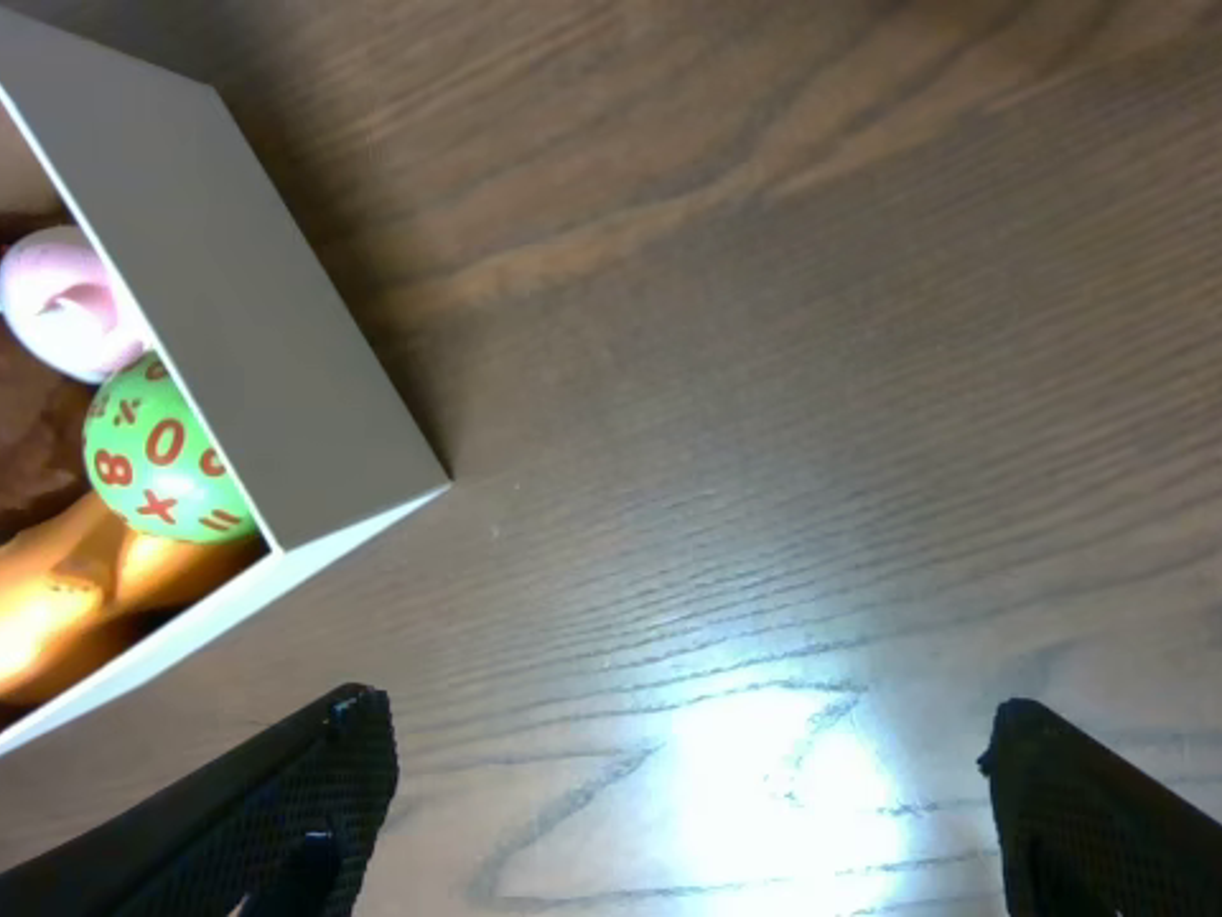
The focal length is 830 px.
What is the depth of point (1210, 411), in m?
0.269
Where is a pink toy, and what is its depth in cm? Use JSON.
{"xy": [72, 317], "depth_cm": 28.6}
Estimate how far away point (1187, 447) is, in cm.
27.2
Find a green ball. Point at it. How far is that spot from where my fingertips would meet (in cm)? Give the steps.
Where the fingertips would meet: at (682, 758), depth ≈ 9.5 cm
Green ball: at (164, 482), depth ≈ 24.0 cm
Forward = object depth − fingertip depth = 24.0 − 9.5 = 14.5 cm
Right of the fingertips ≈ -15.2 cm
Down from the fingertips ≈ -2.7 cm
Distance = √(forward² + right² + down²) = √(14.5² + (-15.2)² + (-2.7)²) = 21.2 cm
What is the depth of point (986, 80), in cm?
26.8
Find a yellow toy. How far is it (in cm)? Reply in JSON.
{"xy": [77, 574], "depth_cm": 28.7}
